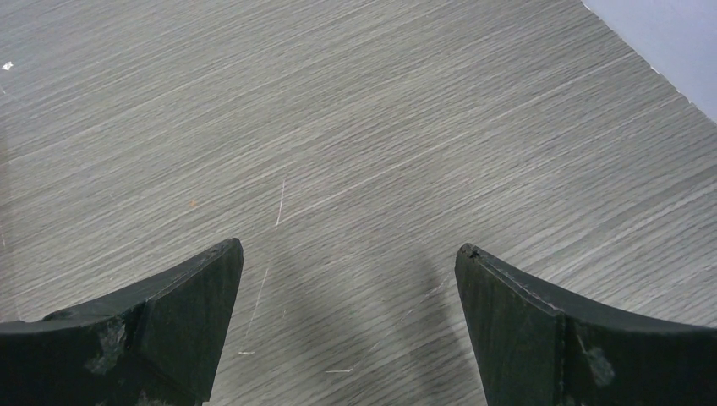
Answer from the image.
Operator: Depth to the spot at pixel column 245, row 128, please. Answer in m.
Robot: about 0.232 m
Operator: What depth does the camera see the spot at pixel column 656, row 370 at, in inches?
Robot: about 2.1 in
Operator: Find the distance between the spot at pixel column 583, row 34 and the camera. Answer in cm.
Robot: about 23.4 cm
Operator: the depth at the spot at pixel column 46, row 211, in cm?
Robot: about 22.5 cm
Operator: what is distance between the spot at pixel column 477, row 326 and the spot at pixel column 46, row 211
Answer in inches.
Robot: about 10.1 in
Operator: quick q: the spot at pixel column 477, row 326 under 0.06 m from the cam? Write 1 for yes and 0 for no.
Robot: 0
